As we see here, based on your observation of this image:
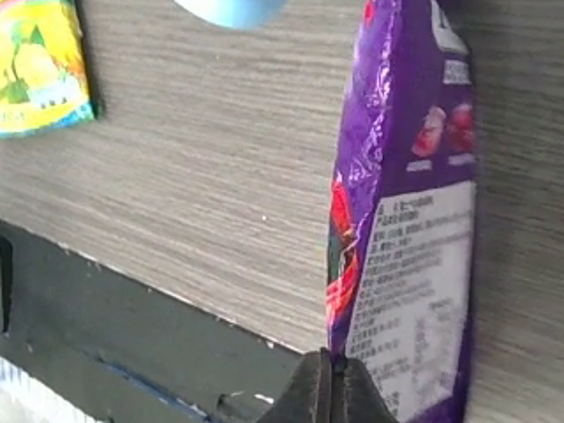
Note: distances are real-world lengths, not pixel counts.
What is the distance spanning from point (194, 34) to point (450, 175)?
0.653ft

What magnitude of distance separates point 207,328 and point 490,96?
18.9cm

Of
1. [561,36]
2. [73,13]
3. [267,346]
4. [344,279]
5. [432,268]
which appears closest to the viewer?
[344,279]

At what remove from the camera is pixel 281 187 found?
31.1cm

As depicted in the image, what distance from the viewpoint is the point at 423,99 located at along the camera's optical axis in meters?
0.153

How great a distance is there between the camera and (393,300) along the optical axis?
0.505ft

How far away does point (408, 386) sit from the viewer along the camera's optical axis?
0.166 meters

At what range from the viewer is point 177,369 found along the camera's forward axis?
377 mm

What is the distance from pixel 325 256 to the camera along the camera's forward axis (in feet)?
0.983

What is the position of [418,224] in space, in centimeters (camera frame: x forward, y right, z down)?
(15.8, 3.2, 0.3)

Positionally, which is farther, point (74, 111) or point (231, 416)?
point (74, 111)

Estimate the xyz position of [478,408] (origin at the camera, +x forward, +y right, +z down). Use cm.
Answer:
(25.9, 7.7, 7.7)

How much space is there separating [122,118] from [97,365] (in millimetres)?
152

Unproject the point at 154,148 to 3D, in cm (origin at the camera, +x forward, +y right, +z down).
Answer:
(36.5, -6.4, -3.1)

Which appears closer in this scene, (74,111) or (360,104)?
(360,104)

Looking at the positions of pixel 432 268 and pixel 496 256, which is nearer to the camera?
pixel 432 268

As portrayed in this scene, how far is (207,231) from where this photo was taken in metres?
0.347

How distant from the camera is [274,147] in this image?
1.020ft

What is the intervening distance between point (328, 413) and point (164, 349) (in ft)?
0.957

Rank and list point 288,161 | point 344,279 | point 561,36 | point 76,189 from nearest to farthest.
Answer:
point 344,279, point 561,36, point 288,161, point 76,189

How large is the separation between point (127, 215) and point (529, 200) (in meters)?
0.227

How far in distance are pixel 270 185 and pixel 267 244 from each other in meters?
0.027

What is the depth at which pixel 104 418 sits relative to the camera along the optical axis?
0.429 meters
